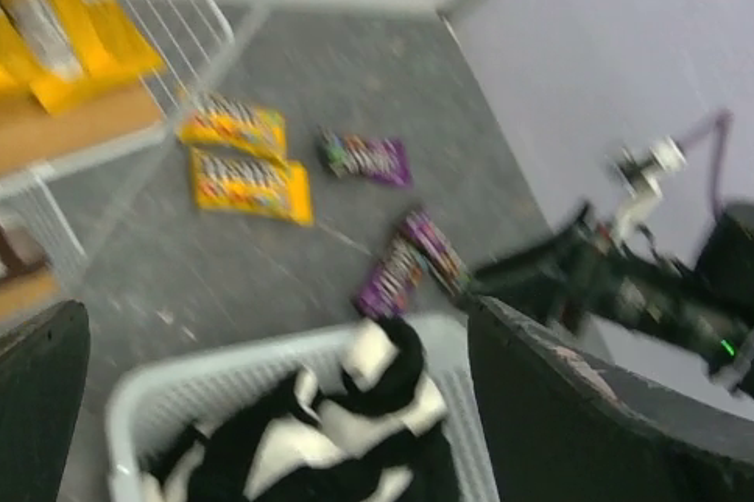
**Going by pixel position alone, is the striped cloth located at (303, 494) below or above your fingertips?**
below

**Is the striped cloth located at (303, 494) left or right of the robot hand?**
right

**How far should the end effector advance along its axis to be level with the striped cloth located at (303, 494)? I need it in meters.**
0.070

